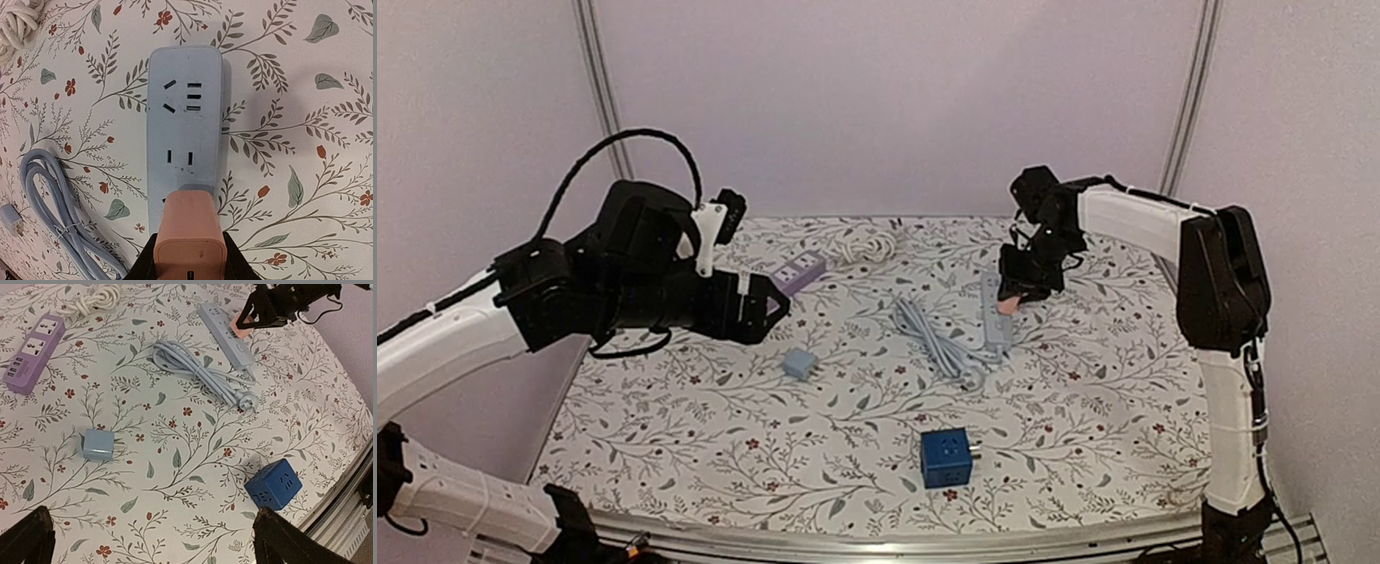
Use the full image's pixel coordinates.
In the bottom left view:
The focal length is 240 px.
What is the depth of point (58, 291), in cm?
48.3
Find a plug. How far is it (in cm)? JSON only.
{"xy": [242, 330], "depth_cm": 44.3}
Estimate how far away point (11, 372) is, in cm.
34.4
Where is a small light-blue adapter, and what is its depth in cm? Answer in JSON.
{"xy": [98, 445], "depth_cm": 32.3}
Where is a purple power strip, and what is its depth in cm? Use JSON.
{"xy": [34, 353], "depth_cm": 36.7}
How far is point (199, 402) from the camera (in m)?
0.414
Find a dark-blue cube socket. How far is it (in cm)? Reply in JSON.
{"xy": [272, 484], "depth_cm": 30.4}
